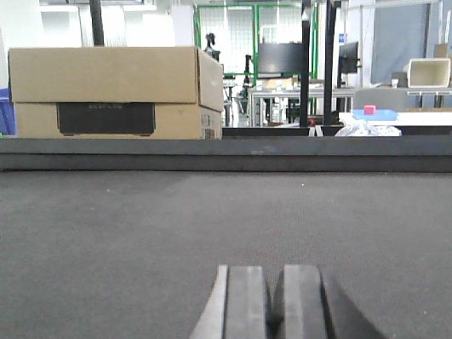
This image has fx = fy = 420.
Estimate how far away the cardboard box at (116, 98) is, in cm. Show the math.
Real size ≈ 20.8 cm
Edge pixels: (116, 48), (116, 137)
Size in the image = 137 − 48 = 89 px
Distance from the camera = focal length × real size ÷ size in the image = 420 × 20.8 ÷ 89 = 98.2 cm
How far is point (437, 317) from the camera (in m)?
0.414
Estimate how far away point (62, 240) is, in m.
0.618
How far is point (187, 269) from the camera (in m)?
0.526
